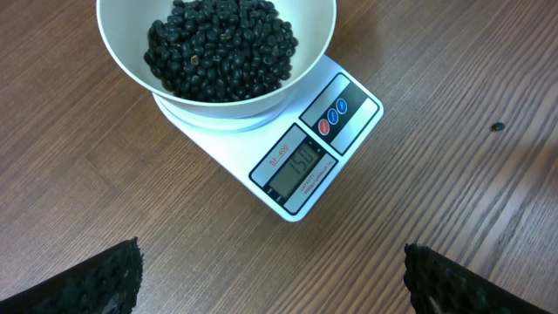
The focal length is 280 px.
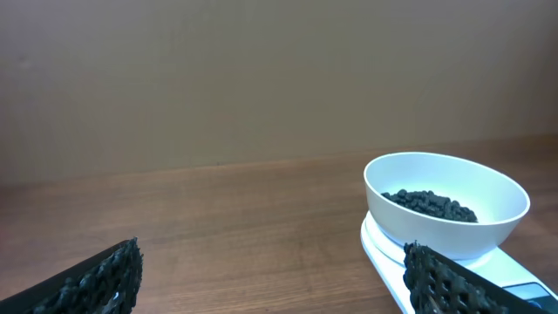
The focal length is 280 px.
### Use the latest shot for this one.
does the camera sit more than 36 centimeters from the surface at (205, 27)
Yes.

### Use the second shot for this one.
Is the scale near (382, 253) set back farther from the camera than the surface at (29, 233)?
No.

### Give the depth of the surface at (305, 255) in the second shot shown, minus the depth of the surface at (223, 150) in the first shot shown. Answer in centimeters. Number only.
11.3

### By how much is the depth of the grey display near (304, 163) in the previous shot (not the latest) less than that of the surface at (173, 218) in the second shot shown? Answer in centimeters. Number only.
19.1

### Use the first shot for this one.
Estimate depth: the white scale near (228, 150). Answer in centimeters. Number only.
25.6

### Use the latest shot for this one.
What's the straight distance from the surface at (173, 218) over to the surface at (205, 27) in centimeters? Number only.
34.5

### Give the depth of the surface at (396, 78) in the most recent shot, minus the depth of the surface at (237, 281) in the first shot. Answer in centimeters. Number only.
35.8

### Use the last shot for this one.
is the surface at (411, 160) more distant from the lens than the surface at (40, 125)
No.

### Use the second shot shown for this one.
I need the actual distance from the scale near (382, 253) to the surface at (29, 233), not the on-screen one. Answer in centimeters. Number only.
51.7

